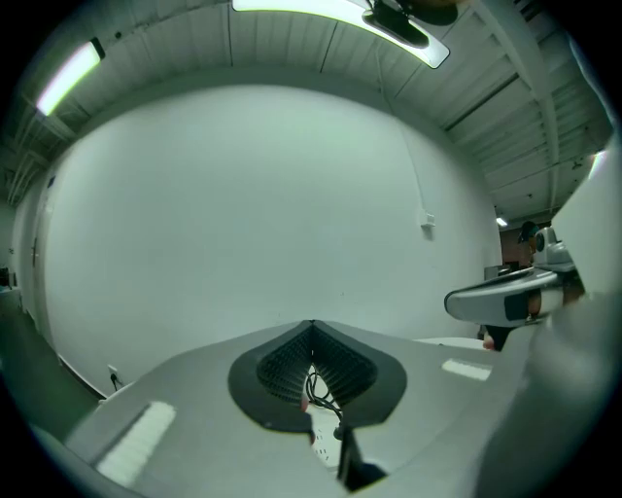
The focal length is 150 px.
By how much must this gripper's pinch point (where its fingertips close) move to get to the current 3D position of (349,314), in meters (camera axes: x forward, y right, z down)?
(0.432, 0.144, 0.214)

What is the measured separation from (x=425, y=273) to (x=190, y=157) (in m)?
1.30

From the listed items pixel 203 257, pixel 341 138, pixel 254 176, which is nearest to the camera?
pixel 203 257

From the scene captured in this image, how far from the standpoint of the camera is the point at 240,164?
53.9 cm

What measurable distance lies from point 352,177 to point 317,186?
18.4 centimetres

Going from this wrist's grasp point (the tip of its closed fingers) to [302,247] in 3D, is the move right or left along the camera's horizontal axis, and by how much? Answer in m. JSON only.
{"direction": "left", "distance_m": 0.039}

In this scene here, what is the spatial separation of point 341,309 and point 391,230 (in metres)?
0.43

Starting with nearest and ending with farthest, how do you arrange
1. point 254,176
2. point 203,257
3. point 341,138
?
point 203,257, point 254,176, point 341,138

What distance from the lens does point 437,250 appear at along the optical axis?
2.280 feet

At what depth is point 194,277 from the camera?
1.488ft

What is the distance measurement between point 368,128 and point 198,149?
940mm

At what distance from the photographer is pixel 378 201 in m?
0.64

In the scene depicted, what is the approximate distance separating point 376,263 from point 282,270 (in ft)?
1.29

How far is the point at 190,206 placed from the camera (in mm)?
480

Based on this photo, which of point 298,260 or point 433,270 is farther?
point 433,270

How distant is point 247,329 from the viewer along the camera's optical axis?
46.6cm

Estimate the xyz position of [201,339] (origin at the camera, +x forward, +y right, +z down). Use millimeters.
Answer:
(424, -415, 351)

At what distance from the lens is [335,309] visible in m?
0.54

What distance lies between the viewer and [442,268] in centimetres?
68.8

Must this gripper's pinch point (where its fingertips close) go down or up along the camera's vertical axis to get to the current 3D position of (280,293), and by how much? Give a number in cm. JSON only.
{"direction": "down", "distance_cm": 11.1}

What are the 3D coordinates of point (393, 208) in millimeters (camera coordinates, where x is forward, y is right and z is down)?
(655, 404, -192)

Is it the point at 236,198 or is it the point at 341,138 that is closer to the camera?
the point at 236,198

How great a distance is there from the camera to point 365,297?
567mm

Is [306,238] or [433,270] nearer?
[306,238]

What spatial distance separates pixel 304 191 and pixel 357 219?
25.1cm

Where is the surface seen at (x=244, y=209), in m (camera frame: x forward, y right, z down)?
(0.521, -0.254, -0.145)

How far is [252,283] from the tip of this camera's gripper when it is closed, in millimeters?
448
